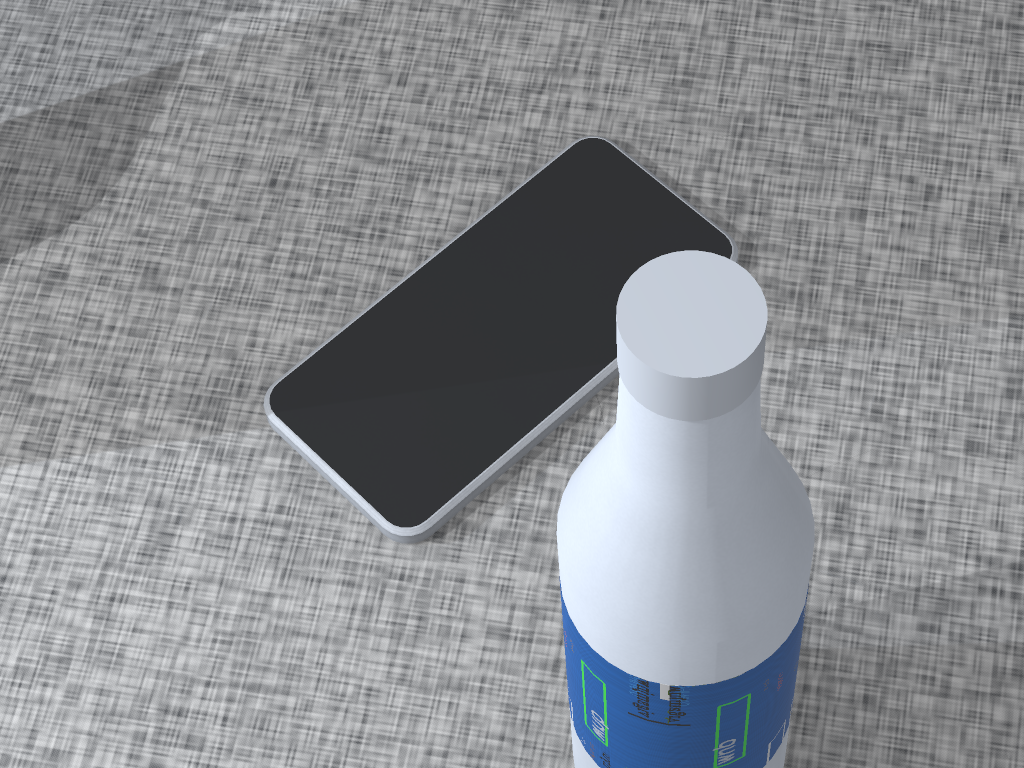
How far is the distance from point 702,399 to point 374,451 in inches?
10.12

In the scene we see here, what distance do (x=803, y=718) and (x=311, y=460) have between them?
0.549ft

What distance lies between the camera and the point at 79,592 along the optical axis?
2.274 ft

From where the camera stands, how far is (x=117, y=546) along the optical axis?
0.70 meters

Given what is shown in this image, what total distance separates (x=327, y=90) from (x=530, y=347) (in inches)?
5.11

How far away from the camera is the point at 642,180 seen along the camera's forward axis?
750 millimetres

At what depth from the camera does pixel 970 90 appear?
772 mm

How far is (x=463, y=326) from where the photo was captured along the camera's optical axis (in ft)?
2.38

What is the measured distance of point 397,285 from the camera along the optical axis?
734 mm

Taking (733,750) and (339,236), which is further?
(339,236)

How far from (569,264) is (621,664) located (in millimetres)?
217

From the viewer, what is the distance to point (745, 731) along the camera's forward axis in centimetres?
57.8

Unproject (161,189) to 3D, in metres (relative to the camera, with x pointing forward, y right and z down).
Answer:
(0.768, -0.116, -0.064)

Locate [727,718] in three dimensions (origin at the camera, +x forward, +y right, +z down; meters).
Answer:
(0.565, 0.053, 0.082)

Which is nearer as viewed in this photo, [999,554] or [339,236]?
[999,554]

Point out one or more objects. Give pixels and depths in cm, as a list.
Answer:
- bottle (685, 538): 50.3 cm

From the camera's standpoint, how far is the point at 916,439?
0.70 metres

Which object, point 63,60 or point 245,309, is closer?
point 245,309
